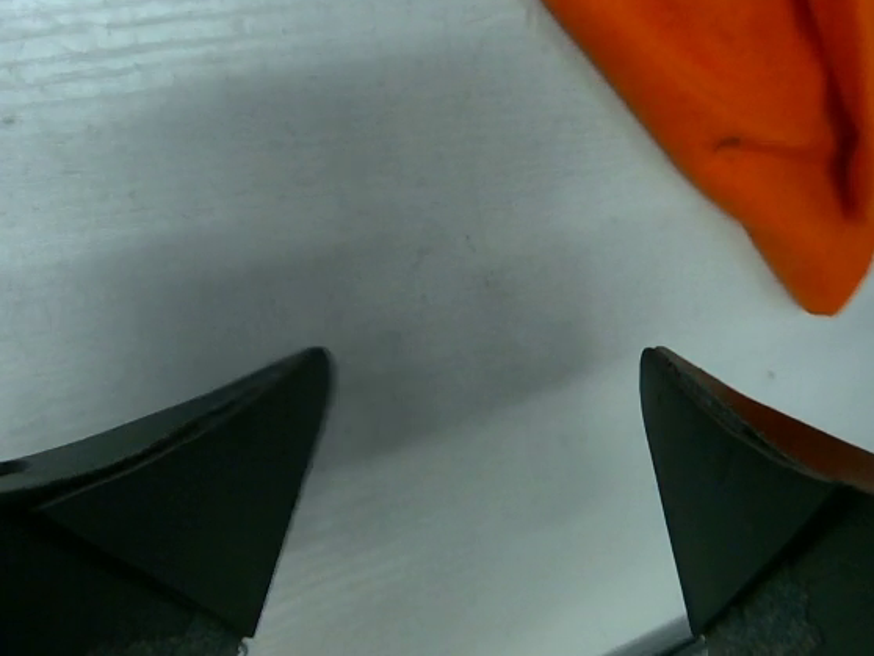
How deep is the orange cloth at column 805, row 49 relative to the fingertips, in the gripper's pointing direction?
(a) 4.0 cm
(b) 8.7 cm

b

